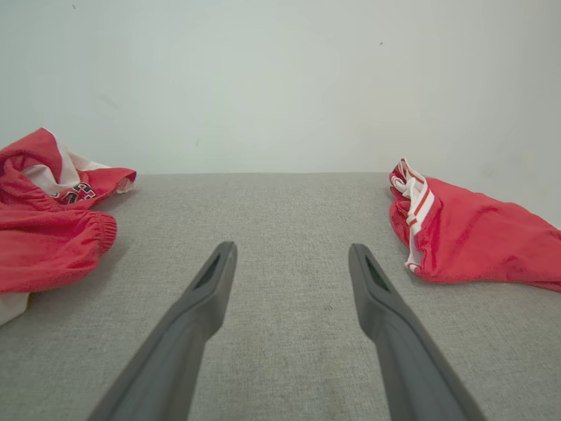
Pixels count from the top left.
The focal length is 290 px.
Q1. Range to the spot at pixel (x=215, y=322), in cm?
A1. 8 centimeters

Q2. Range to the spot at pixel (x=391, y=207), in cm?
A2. 35 centimeters

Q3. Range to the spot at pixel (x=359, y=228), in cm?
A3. 31 centimeters

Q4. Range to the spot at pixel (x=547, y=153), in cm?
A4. 71 centimeters

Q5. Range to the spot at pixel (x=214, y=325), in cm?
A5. 8 centimeters

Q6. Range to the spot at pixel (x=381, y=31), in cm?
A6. 55 centimeters

